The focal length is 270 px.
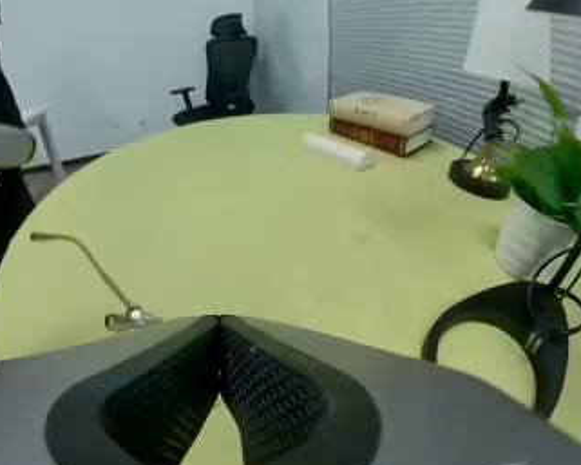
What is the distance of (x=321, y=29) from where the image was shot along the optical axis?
120.0 centimetres

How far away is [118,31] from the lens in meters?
1.571

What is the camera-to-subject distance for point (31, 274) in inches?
10.79

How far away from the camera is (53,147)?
1148 millimetres

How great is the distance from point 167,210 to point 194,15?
231.6 centimetres

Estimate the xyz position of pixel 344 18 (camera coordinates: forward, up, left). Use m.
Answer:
(1.029, 0.944, -0.300)

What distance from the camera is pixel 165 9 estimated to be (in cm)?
162.7

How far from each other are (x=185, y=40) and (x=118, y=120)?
98.4 cm

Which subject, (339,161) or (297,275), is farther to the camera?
(339,161)

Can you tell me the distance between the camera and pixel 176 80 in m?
2.042

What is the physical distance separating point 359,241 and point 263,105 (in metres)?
2.239

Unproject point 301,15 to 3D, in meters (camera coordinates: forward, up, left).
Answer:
(1.306, 1.248, -0.128)

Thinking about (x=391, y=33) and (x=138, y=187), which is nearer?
(x=138, y=187)

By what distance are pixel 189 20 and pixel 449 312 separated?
2.582 meters

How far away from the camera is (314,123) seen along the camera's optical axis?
2.633ft

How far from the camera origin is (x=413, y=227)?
41.5 centimetres

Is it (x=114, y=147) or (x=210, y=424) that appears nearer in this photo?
(x=210, y=424)
